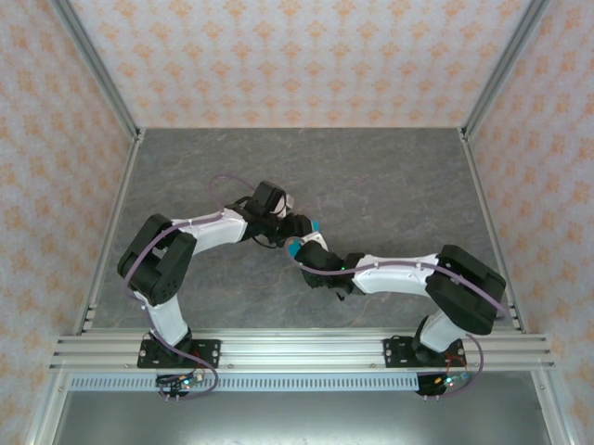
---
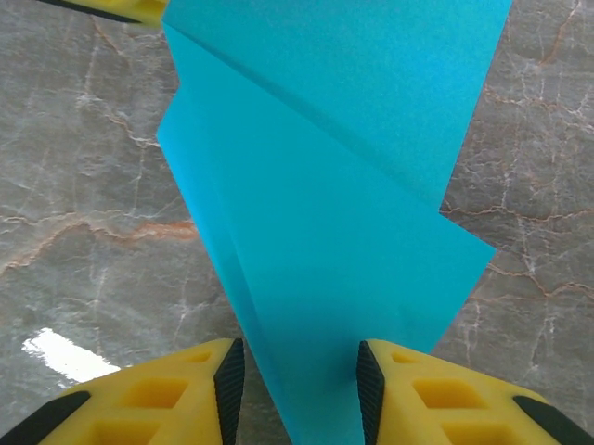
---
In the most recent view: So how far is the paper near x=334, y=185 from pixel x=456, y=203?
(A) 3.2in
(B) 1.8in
B
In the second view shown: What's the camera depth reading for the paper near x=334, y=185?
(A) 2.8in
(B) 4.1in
B
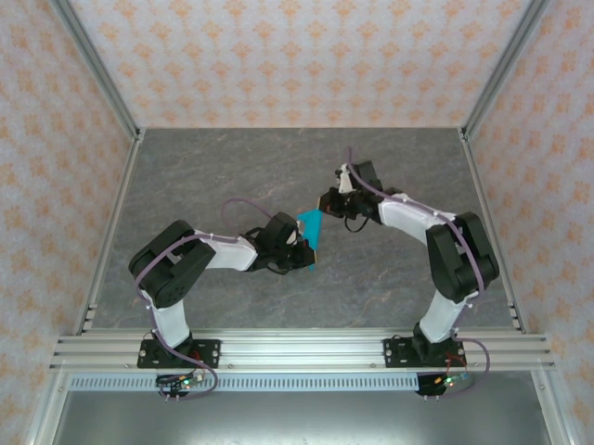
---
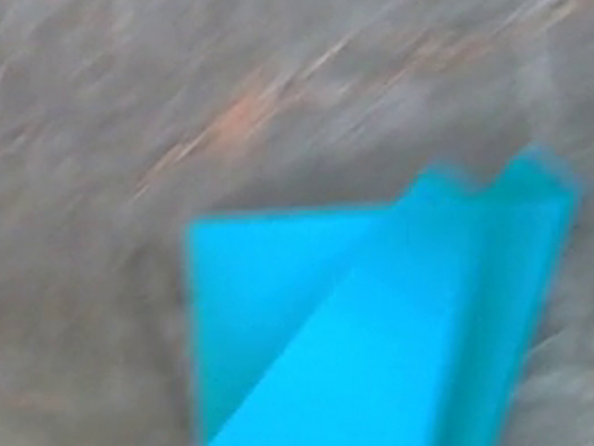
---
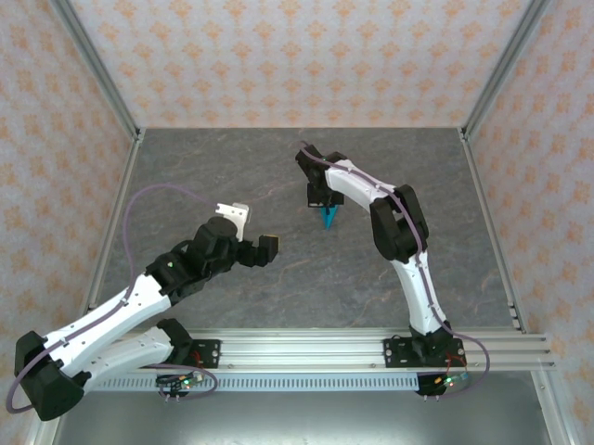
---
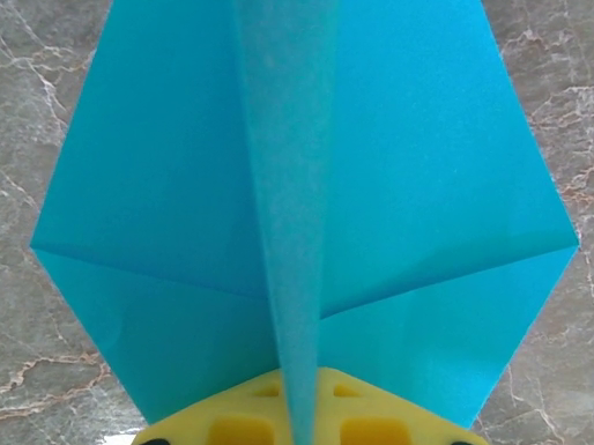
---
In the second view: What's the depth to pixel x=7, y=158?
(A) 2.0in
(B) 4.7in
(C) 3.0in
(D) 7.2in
B
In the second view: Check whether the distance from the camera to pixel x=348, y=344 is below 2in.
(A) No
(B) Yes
A
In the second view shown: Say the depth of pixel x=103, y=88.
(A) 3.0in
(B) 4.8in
B
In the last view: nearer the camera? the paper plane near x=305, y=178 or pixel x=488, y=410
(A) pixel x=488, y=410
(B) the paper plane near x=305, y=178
B
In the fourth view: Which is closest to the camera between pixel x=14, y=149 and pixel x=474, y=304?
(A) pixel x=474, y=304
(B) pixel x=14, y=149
A
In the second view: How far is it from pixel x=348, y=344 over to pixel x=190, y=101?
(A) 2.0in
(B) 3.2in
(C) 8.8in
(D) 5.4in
B
